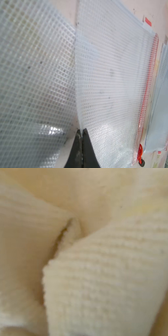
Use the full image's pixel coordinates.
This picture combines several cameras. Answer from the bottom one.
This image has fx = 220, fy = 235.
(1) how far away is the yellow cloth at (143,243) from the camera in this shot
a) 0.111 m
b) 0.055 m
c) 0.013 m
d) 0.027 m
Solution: b)
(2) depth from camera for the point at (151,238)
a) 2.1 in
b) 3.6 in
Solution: a)
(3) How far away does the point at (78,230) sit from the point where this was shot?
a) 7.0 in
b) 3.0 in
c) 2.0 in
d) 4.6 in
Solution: b)
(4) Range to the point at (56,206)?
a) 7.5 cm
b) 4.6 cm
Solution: a)
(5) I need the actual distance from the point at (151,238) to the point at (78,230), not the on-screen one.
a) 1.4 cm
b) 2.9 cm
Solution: b)
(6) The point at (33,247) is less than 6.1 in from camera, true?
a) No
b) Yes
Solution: b)
